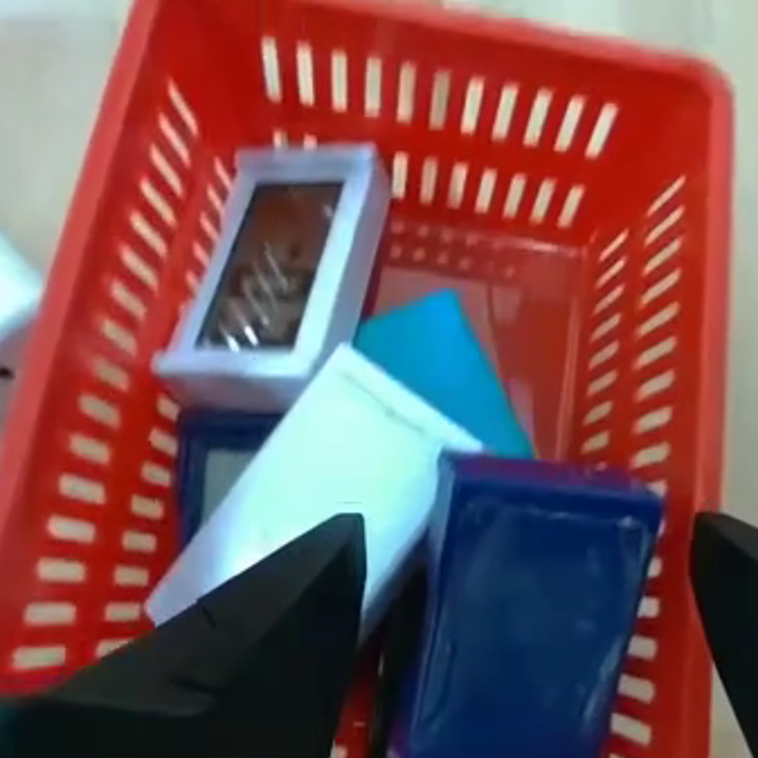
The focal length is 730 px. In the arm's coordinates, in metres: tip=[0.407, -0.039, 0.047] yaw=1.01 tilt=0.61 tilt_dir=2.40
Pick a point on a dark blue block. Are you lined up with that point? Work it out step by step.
Dark blue block: pixel (516, 608)
Going straight down, the gripper lands at: (535, 538)
Error right in the picture: about -0.003 m
Error up in the picture: about -0.010 m
Picture right, in the arm's axes = (cos(yaw), sin(yaw)) = (cos(1.01), sin(1.01)) = (0.532, 0.847)
Picture up, in the arm's axes = (-sin(yaw), cos(yaw)) = (-0.847, 0.532)
Move = error right * picture right + error up * picture up = -0.003 * (0.532, 0.847) + (-0.010) * (-0.847, 0.532) = (0.007, -0.008) m
Goal = tip + move = (0.407, -0.039) + (0.007, -0.008) = (0.414, -0.047) m
Length of the move = sqrt(0.007^2 + (-0.008)^2) = 0.011 m
Lined up (within 0.02 m)? 0.011 < 0.02, so yes
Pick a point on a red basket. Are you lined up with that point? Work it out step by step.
Red basket: pixel (687, 338)
Going straight down, the gripper lands at: (535, 538)
Error right in the picture: about 0.031 m
Error up in the picture: about 0.036 m
Picture right, in the arm's axes = (cos(yaw), sin(yaw)) = (cos(1.01), sin(1.01)) = (0.532, 0.847)
Picture up, in the arm's axes = (-sin(yaw), cos(yaw)) = (-0.847, 0.532)
Move = error right * picture right + error up * picture up = 0.031 * (0.532, 0.847) + 0.036 * (-0.847, 0.532) = (-0.014, 0.045) m
Goal = tip + move = (0.407, -0.039) + (-0.014, 0.045) = (0.393, 0.006) m
Length of the move = sqrt((-0.014)^2 + 0.045^2) = 0.047 m
Lined up (within 0.02 m)? 0.047 >= 0.02, so no
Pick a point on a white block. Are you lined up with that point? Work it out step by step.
White block: pixel (313, 471)
Going straight down, the gripper lands at: (535, 538)
Error right in the picture: about -0.035 m
Error up in the picture: about 0.012 m
Picture right, in the arm's axes = (cos(yaw), sin(yaw)) = (cos(1.01), sin(1.01)) = (0.532, 0.847)
Picture up, in the arm's axes = (-sin(yaw), cos(yaw)) = (-0.847, 0.532)
Move = error right * picture right + error up * picture up = -0.035 * (0.532, 0.847) + 0.012 * (-0.847, 0.532) = (-0.029, -0.023) m
Goal = tip + move = (0.407, -0.039) + (-0.029, -0.023) = (0.378, -0.062) m
Length of the move = sqrt((-0.029)^2 + (-0.023)^2) = 0.037 m
Lined up (within 0.02 m)? 0.037 >= 0.02, so no
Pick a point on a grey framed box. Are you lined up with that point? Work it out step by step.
Grey framed box: pixel (277, 268)
Going straight down, the gripper lands at: (535, 538)
Error right in the picture: about -0.046 m
Error up in the picture: about 0.057 m
Picture right, in the arm's axes = (cos(yaw), sin(yaw)) = (cos(1.01), sin(1.01)) = (0.532, 0.847)
Picture up, in the arm's axes = (-sin(yaw), cos(yaw)) = (-0.847, 0.532)
Move = error right * picture right + error up * picture up = -0.046 * (0.532, 0.847) + 0.057 * (-0.847, 0.532) = (-0.073, -0.009) m
Goal = tip + move = (0.407, -0.039) + (-0.073, -0.009) = (0.334, -0.048) m
Length of the move = sqrt((-0.073)^2 + (-0.009)^2) = 0.074 m
Lined up (within 0.02 m)? 0.074 >= 0.02, so no
